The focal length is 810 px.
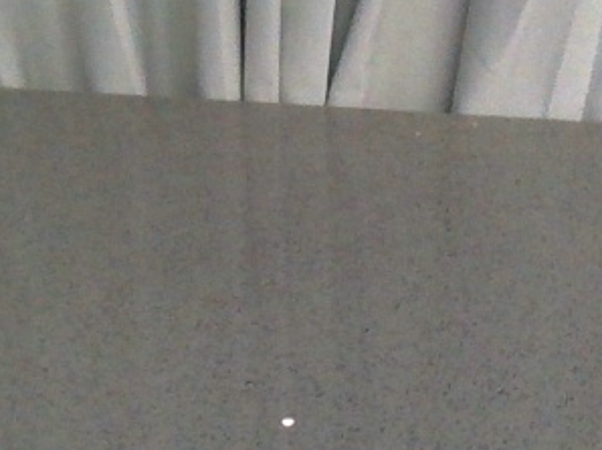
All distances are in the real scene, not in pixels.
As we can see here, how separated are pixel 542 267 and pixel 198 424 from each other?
23.5 cm

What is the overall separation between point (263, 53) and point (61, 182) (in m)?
0.20

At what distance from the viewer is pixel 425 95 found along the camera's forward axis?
68.2cm

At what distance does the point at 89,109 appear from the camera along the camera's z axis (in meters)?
0.69

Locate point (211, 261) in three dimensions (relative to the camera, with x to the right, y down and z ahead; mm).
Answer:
(-57, 23, 508)

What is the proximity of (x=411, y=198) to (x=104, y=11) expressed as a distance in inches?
11.96

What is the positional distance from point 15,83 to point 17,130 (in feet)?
0.31

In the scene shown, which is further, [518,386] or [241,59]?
[241,59]

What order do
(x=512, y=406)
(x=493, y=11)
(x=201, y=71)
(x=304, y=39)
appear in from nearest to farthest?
(x=512, y=406) → (x=493, y=11) → (x=304, y=39) → (x=201, y=71)

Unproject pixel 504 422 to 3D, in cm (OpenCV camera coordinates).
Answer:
(9.8, 9.6, 40.0)

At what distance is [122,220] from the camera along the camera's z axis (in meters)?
0.54

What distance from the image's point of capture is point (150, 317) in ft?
1.52

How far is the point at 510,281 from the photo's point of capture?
19.34 inches

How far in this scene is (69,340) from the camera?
0.45 m

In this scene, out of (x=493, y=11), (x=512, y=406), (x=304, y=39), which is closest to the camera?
(x=512, y=406)

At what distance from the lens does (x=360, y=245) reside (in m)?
0.52

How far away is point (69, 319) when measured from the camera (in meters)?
0.46

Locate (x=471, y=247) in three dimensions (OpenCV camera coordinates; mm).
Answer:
(108, 14, 521)

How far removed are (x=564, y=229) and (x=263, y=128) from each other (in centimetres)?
24.9

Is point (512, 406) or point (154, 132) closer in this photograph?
point (512, 406)

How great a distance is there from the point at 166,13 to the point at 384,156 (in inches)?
8.95

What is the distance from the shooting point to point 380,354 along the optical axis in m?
0.44

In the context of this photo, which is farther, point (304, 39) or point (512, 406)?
point (304, 39)
